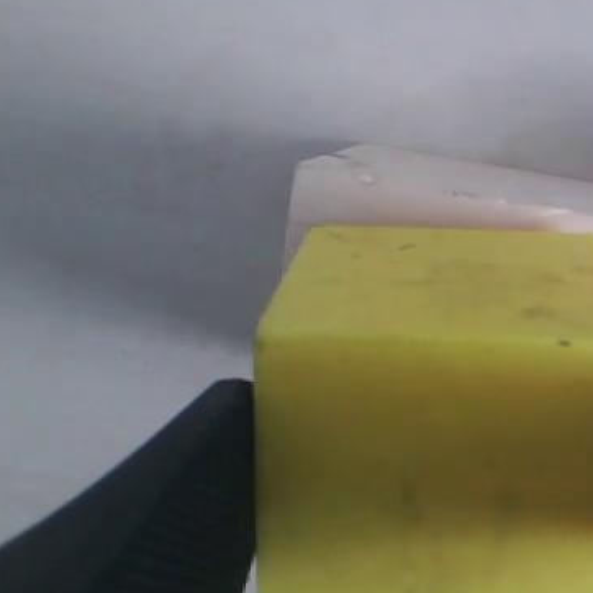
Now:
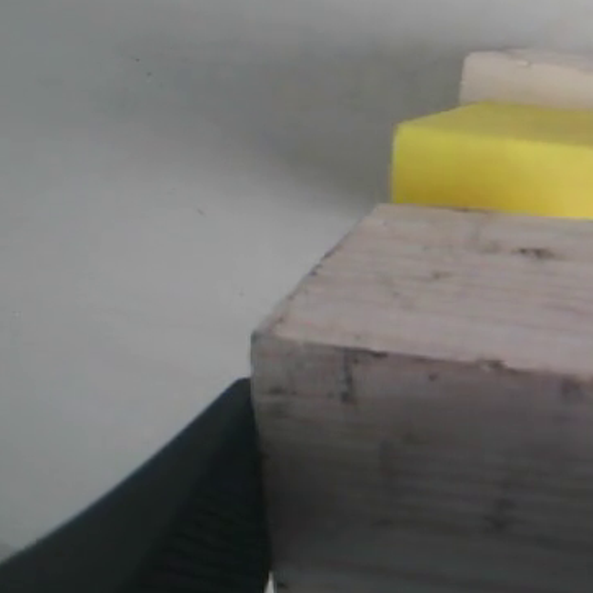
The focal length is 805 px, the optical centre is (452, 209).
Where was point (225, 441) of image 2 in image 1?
on the gripper
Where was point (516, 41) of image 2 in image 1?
[341, 135]
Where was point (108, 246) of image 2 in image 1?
out of view
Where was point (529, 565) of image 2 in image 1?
on the gripper
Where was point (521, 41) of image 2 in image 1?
[347, 135]
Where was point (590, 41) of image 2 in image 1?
[425, 138]
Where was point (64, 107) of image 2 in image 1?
out of view
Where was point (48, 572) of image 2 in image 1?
on the gripper
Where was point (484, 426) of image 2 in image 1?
moved
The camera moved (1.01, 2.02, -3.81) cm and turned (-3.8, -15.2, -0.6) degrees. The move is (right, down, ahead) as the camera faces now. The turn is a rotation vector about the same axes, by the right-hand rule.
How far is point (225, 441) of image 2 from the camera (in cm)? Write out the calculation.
Same point in image 1: it moves with the camera, so can't triangulate
Depth by eye ~ 9.3 cm
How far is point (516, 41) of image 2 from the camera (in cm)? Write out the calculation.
Same point in image 1: (341, 135)
Lens distortion: small
Without the rotation = (341, 135) rotated by (3.8, 15.2, 0.6) degrees = (557, 81)
Shift in x = 557 - 516 = 41 px
Pixels from centre = 557 - 452 = 105 px
Depth = (focal length * move right - pixels from centre * move ahead) / shift = (805 * 1.01 - 105 * (-3.81)) / 41 = (813.05 - (-400.05)) / 41 = 1213.1 / 41 = 29.6 cm
